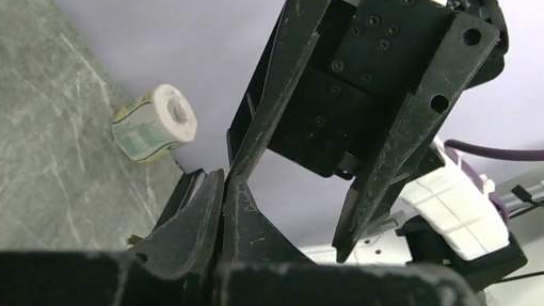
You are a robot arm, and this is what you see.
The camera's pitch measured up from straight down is 70°.
